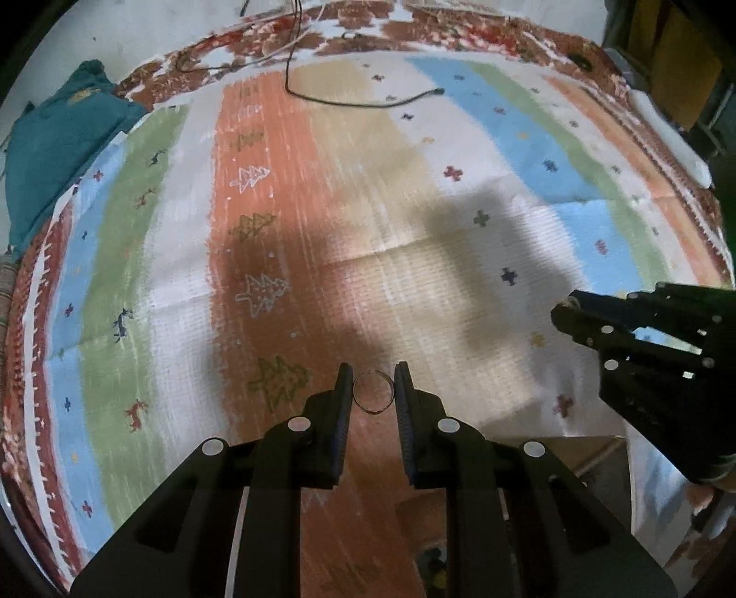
Q1. Depth comparison between the striped cloth near column 414, row 193 and the spot at pixel column 495, row 335: which is farther?
A1. The striped cloth near column 414, row 193, by depth.

Q2. Give me the range from the camera to the spot at pixel column 505, row 375. Roughly is fine.
A2. 7 inches from the camera.

Q3. Identify the one closer to the camera: the spot at pixel column 531, row 240 or the spot at pixel column 474, row 145.
A3. The closer one is the spot at pixel column 531, row 240.

Q4. How much distance separates the camera from the spot at pixel column 501, row 418? Roughly is fine.
A4. Approximately 7 inches.

Q5. Could you estimate how far the spot at pixel column 185, row 164 is from the camera? Roughly is fine.
A5. It's about 10 inches away.

